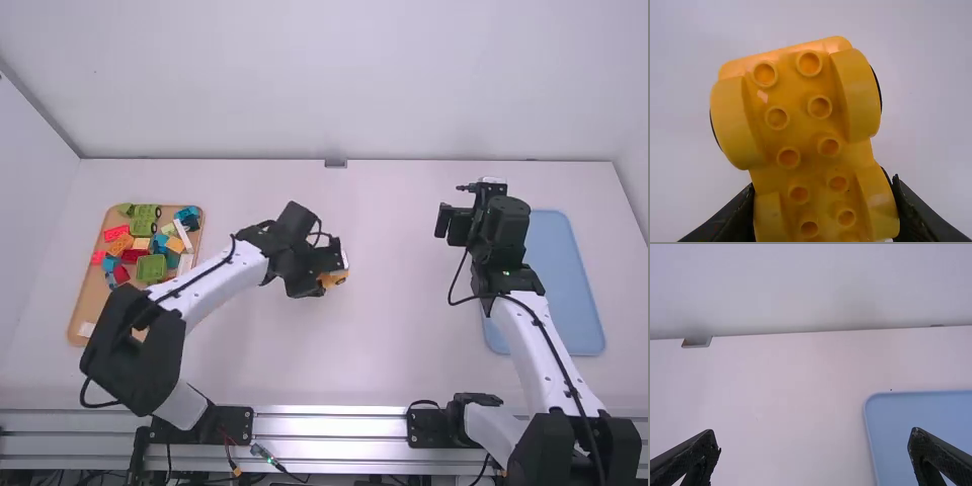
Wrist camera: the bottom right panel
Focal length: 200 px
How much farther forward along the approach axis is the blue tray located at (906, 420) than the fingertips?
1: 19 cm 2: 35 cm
1
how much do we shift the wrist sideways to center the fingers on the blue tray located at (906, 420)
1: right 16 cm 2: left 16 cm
1
